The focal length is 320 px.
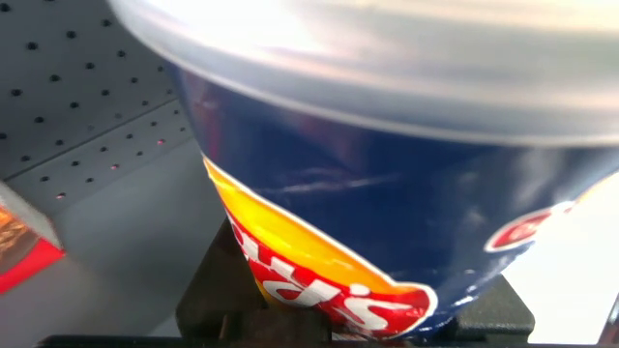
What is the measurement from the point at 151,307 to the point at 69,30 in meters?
0.19

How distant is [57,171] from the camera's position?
0.804ft

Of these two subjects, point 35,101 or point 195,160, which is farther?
point 195,160

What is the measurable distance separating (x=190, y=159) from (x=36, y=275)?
0.482 feet

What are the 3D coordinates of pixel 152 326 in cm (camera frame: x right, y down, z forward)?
(-10.9, 10.3, 21.7)

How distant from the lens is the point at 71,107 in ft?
0.74

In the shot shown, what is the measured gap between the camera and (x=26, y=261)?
0.22 metres

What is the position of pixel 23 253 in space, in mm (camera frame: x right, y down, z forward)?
(-197, 52, 215)

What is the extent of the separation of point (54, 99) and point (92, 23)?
0.191ft

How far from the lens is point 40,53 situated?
7.74 inches

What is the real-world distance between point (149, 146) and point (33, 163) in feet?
0.28

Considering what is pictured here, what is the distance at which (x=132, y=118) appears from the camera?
0.27 meters

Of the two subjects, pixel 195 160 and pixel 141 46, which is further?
pixel 195 160

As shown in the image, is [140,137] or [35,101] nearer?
[35,101]

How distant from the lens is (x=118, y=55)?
9.05 inches

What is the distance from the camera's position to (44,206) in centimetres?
25.2

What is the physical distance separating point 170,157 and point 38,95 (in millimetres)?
116

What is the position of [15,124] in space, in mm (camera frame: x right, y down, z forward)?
(-196, -36, 208)

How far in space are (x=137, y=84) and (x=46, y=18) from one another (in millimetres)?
70

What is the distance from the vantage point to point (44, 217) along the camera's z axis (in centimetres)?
24.9

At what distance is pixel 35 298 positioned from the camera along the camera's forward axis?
0.719 ft
